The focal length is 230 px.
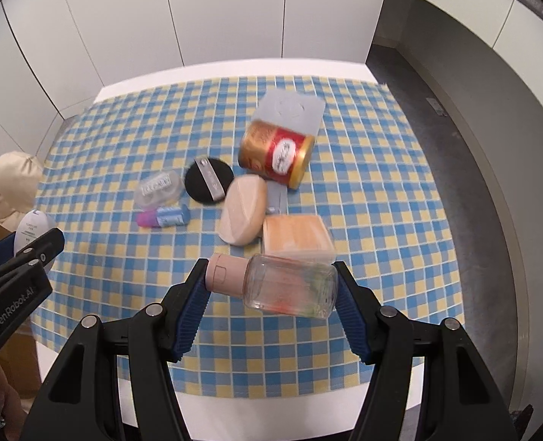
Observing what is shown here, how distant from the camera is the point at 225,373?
17.6 centimetres

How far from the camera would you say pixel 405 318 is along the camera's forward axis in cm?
6.8

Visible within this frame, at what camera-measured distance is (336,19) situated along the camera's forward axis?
69.5 cm

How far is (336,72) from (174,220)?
0.349 metres

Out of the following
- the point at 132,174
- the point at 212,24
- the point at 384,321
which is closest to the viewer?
the point at 384,321

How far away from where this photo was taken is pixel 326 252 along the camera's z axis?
0.151 metres

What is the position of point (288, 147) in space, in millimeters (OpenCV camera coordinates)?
(16, -65, 202)

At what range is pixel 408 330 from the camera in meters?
0.062

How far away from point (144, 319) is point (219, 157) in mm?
220

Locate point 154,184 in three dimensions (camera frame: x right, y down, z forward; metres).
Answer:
(-0.126, -0.037, 0.228)

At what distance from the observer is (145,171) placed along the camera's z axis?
0.251 meters

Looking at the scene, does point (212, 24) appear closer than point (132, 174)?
No

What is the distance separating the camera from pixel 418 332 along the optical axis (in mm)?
65

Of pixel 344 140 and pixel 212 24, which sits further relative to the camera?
pixel 212 24

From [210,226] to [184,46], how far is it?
97.3 centimetres

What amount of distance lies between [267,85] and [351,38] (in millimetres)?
863

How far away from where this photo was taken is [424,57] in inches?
39.78
